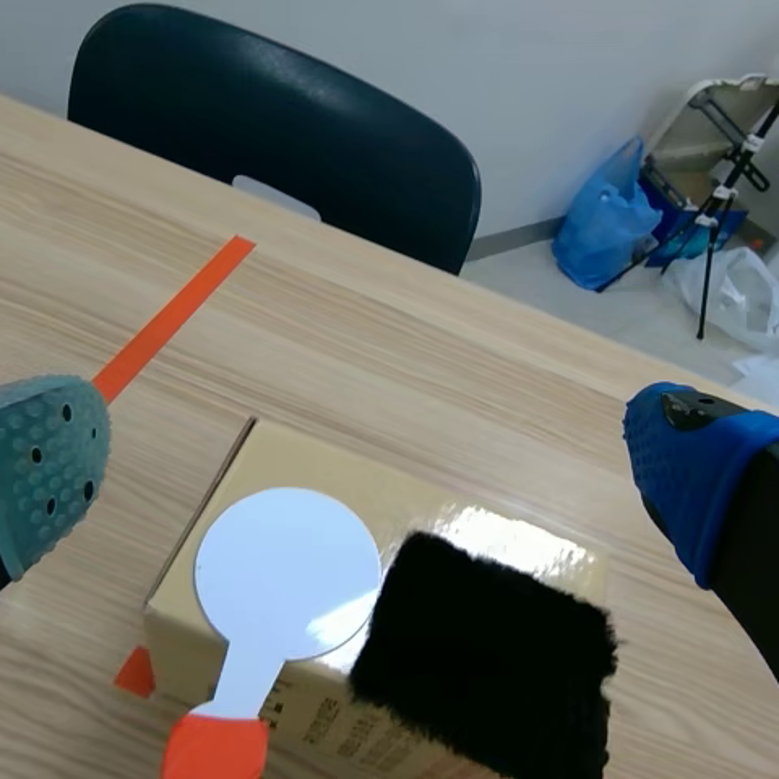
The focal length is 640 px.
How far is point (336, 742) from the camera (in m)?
0.277
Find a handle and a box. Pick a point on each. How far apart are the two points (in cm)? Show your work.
Handle: pixel (208, 747), depth ≈ 20.2 cm
Box: pixel (312, 714), depth ≈ 25.8 cm
Gap across the image ≈ 3.0 cm
Depth gap = 25.8 - 20.2 = 5.6 cm
Straight-line distance = √(gap across the image² + depth gap²) = √(3.0² + 5.6²) = 6.4 cm
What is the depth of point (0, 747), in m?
0.280
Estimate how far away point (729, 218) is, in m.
1.932
